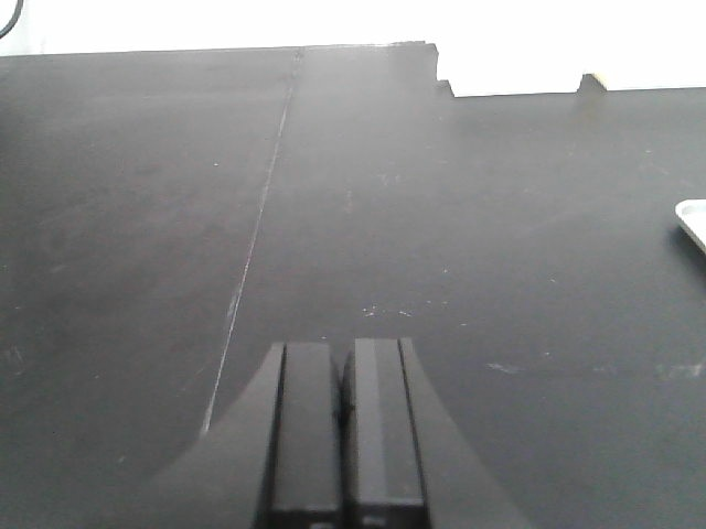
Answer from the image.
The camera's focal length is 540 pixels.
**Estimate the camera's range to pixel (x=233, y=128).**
Roughly 551 millimeters from the viewpoint.

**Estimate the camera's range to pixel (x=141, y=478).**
Roughly 248 millimeters from the viewpoint.

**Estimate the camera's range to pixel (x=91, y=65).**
Roughly 726 millimeters from the viewpoint.

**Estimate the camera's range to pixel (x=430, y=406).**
Roughly 92 millimeters from the viewpoint.

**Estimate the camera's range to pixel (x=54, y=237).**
Roughly 408 millimeters from the viewpoint.

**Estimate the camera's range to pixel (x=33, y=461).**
Roughly 258 millimeters from the viewpoint.

